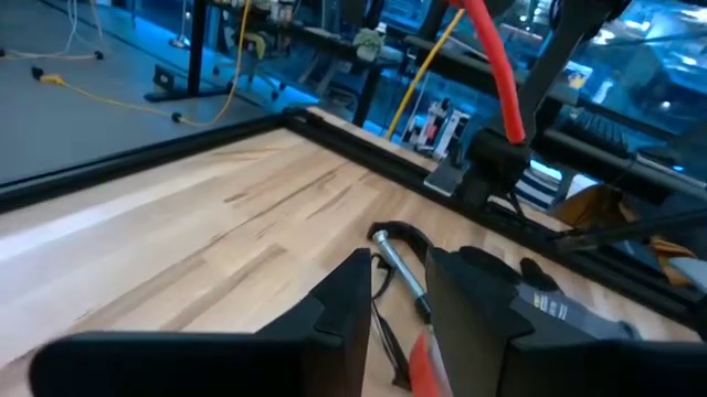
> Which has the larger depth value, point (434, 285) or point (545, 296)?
point (545, 296)
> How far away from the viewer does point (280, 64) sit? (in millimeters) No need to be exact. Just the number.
3332
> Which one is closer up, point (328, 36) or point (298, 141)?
point (298, 141)
